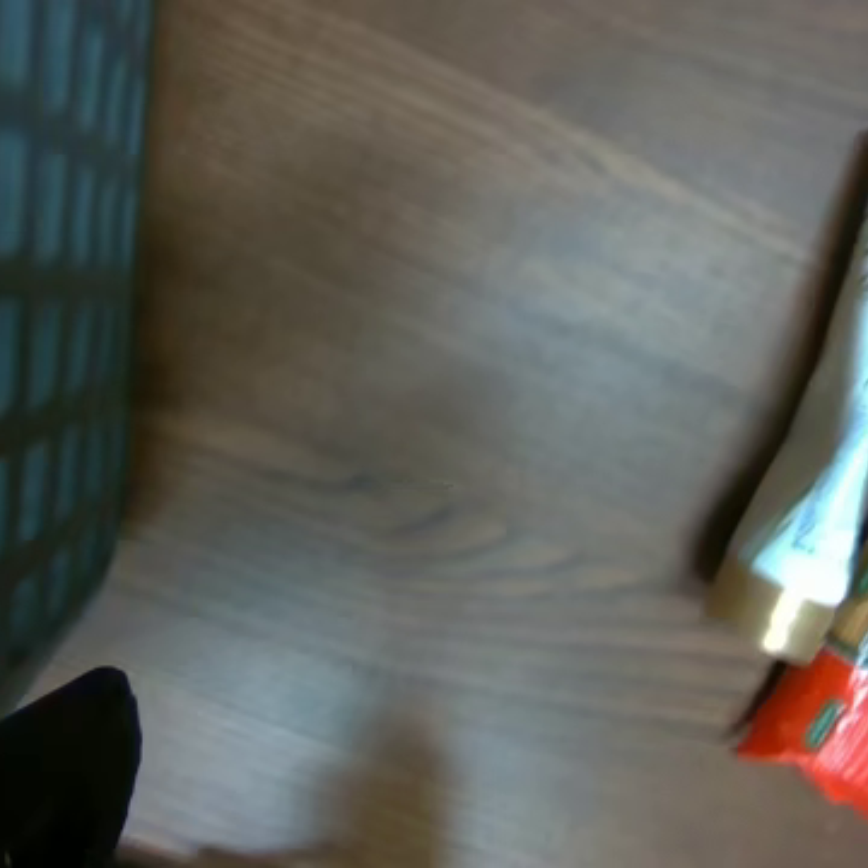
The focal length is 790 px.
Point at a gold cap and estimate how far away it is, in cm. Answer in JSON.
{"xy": [787, 623], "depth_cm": 29.5}
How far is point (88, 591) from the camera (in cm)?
29.4
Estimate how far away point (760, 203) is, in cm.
32.3
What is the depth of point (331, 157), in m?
0.31
